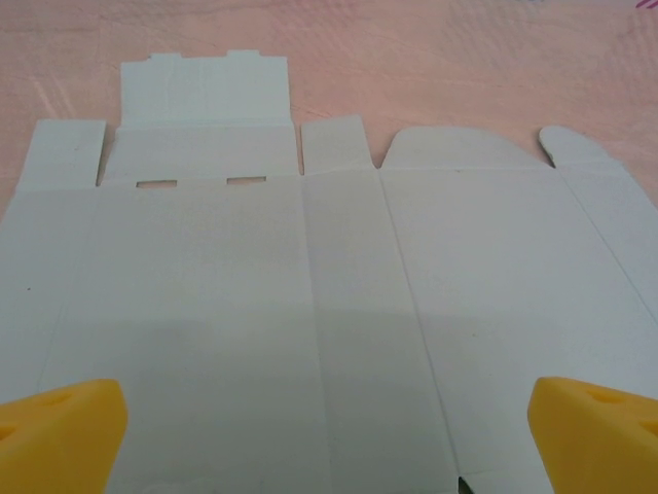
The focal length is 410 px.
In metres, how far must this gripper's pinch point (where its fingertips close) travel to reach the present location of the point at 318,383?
0.055

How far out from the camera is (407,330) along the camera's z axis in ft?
0.525

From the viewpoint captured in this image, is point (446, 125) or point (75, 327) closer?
point (75, 327)

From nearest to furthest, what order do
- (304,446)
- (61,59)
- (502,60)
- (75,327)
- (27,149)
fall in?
(304,446) < (75,327) < (27,149) < (61,59) < (502,60)

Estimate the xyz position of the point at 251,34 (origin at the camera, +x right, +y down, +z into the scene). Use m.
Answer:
(-0.054, -0.161, 0.303)

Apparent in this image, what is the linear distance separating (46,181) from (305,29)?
0.712 ft

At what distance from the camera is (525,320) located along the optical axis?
0.166 meters

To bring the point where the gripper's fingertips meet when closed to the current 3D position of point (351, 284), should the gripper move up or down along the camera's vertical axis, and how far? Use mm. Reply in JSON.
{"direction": "up", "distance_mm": 20}

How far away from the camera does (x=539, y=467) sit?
5.23 inches

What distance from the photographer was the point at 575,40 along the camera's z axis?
322mm

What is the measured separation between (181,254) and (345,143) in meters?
0.109

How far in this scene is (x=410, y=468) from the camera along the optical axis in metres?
0.131

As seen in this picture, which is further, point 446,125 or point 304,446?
point 446,125

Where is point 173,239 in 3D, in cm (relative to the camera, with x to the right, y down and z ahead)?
(-6.7, -0.4, 18.1)

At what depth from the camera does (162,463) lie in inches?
5.03

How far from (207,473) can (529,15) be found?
0.411 m

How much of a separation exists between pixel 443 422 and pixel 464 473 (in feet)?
0.054

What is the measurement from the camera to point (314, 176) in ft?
0.686

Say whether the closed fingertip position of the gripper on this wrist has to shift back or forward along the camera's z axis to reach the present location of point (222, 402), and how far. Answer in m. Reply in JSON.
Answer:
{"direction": "forward", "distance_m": 0.047}

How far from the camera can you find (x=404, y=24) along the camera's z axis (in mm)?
324

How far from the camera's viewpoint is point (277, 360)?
15.0 cm

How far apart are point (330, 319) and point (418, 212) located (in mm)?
73

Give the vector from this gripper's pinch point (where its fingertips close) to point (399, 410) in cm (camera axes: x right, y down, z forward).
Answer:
(2.6, 2.2, 4.9)

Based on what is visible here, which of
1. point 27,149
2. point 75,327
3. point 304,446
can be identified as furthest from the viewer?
point 27,149

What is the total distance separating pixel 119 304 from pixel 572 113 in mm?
286

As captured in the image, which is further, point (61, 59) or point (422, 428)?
point (61, 59)

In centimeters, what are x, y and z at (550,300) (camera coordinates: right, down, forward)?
(9.8, 2.2, 17.2)
